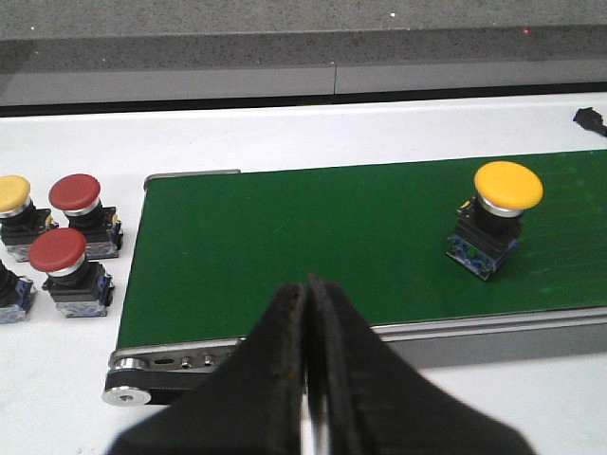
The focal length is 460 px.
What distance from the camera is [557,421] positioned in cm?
31.8

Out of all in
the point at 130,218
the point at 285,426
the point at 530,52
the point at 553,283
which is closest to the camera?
the point at 285,426

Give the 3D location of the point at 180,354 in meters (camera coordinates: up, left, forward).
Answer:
(-0.090, 0.076, 0.286)

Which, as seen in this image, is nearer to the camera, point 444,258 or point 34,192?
point 444,258

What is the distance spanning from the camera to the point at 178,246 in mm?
338

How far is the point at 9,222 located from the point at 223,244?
0.585 ft

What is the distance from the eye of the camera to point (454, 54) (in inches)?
21.10

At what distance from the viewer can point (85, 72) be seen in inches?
20.59

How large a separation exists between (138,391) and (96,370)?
0.306 ft

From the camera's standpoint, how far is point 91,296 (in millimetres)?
351

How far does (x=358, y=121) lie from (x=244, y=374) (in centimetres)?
49.8

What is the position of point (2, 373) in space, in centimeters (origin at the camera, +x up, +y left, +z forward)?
(-12.2, 22.0, 34.0)

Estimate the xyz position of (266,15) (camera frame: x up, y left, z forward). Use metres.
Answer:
(0.213, 0.042, 0.523)

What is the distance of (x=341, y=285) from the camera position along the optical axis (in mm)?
315

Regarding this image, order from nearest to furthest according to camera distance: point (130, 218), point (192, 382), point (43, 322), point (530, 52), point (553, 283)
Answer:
point (192, 382) < point (553, 283) < point (43, 322) < point (130, 218) < point (530, 52)

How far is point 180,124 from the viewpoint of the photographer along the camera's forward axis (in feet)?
1.784

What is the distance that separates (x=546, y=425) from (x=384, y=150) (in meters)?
0.299

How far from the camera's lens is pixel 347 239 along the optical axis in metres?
0.342

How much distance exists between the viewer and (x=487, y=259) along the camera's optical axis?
1.010 ft

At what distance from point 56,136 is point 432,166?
0.412 m

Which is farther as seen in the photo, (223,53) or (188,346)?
(223,53)
